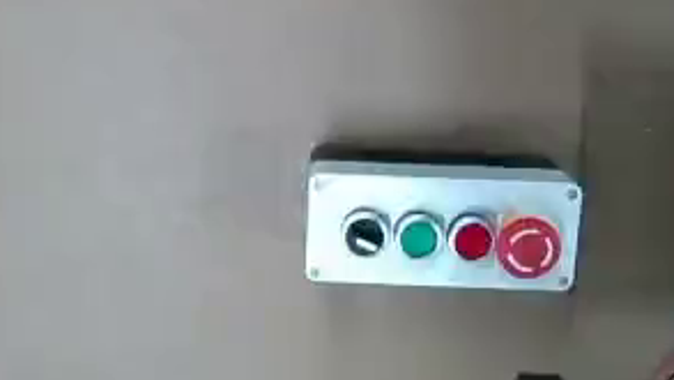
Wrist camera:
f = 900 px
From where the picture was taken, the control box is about 55.6 cm away.
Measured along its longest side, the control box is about 16.9 cm.
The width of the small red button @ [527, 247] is 3.8 cm.
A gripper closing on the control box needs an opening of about 7.8 cm.
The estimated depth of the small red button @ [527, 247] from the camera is 54.3 cm.
